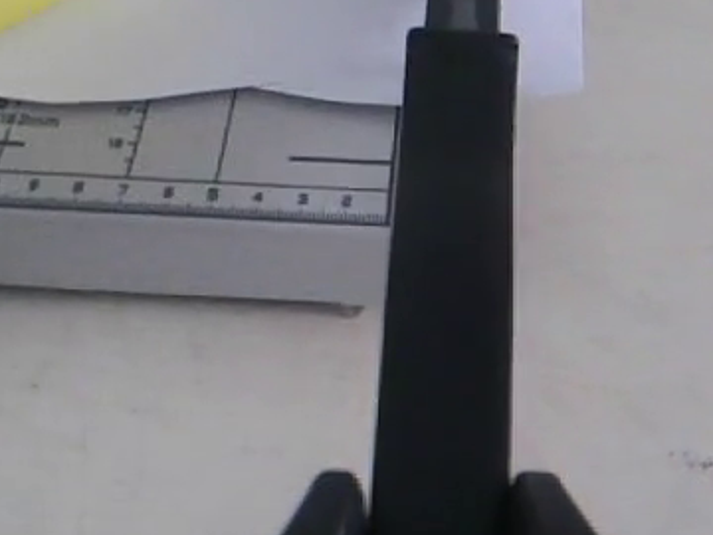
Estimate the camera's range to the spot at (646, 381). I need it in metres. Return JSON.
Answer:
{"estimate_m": 0.236}
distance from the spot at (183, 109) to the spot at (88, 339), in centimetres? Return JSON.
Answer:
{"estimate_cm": 6.2}
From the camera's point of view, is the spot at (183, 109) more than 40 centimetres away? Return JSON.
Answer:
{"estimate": false}
